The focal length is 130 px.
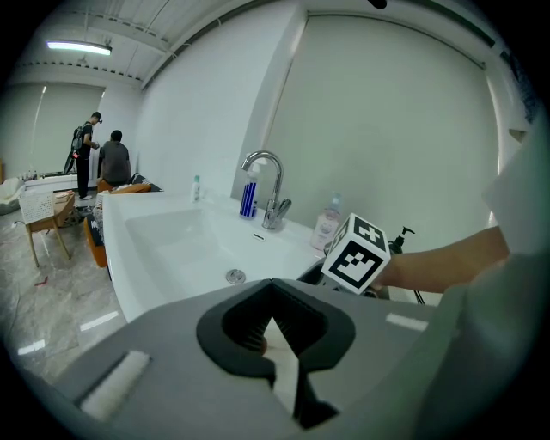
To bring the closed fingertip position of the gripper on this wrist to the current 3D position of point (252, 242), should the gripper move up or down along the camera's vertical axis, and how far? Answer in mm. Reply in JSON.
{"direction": "down", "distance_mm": 34}

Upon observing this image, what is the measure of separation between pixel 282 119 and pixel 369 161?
51.1 cm

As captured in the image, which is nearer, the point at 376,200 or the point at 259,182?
the point at 259,182

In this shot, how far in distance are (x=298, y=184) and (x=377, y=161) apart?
403 mm

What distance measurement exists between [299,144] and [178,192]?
90.9 centimetres

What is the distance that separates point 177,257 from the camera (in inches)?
14.41

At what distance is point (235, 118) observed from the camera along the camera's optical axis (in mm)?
561

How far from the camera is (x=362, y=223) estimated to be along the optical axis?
16.6cm

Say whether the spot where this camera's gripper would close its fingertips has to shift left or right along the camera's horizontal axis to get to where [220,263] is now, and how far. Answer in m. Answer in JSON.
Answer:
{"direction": "left", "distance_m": 0.190}

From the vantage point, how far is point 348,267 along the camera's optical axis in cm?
14.6

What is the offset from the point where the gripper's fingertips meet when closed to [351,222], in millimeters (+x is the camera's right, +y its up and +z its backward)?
(101, 48, -54)

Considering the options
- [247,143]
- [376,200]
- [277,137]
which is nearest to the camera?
[376,200]

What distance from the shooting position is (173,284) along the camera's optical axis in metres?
0.27

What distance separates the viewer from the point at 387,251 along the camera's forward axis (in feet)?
0.42

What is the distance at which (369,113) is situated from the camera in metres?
0.45

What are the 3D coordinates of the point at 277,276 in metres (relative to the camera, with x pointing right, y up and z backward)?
(0.016, -0.196, -0.415)

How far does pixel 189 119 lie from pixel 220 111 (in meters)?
0.36

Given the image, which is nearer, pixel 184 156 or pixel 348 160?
pixel 348 160

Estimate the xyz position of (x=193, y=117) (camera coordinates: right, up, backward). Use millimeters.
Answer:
(-564, 725, -707)

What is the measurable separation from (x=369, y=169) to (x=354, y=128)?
0.22 metres

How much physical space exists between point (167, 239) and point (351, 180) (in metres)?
0.81

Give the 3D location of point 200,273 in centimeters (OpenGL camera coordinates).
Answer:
(-22.0, -17.1, -35.1)

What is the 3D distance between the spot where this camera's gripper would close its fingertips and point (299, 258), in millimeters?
300

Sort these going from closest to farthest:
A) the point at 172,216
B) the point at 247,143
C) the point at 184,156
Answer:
1. the point at 172,216
2. the point at 247,143
3. the point at 184,156

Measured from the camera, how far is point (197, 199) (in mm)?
582

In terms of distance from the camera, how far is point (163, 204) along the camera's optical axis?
433 millimetres

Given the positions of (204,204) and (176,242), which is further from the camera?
(204,204)
